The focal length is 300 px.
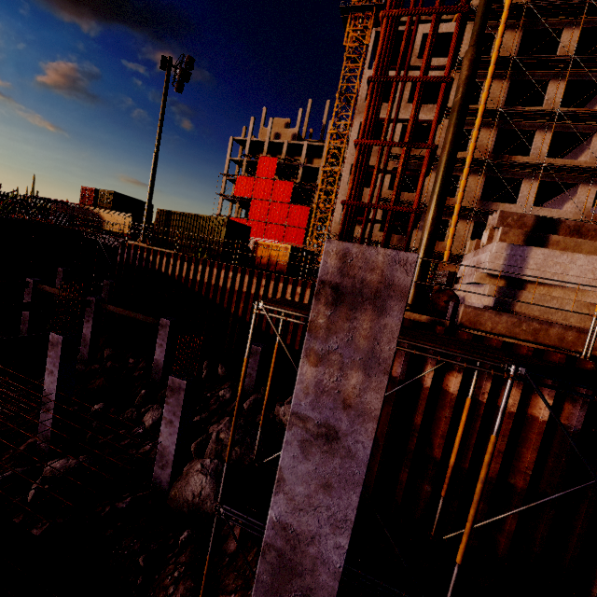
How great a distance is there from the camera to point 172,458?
8711 mm

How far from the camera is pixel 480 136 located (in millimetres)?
26172

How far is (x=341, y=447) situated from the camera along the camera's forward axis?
2.05m

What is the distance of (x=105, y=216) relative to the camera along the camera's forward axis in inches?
1351

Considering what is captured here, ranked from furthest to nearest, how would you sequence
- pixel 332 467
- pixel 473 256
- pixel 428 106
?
pixel 428 106
pixel 473 256
pixel 332 467

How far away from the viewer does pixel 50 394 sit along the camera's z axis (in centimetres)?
1006

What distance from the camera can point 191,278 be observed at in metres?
17.1

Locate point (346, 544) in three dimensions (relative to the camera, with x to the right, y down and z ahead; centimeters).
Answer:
(33, 170, 206)

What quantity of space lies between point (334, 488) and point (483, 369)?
10.6 feet

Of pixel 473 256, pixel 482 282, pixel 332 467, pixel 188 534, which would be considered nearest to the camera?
pixel 332 467

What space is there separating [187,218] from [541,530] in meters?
19.8

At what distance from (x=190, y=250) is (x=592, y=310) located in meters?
18.3

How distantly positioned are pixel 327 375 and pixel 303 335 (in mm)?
13276

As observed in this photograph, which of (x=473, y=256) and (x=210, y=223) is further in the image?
(x=210, y=223)

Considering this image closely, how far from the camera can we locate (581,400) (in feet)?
17.2

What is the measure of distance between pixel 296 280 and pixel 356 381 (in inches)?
527

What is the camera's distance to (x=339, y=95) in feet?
135

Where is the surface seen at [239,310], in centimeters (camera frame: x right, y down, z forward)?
(-325, 64, 1638)

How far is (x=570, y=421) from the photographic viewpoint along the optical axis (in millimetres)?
5336

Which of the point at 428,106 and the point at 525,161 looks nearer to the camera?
the point at 525,161

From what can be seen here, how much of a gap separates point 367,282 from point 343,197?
30.1 meters

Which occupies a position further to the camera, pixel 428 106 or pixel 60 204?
pixel 60 204

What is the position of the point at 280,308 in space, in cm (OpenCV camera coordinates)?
(-32, 17, 518)
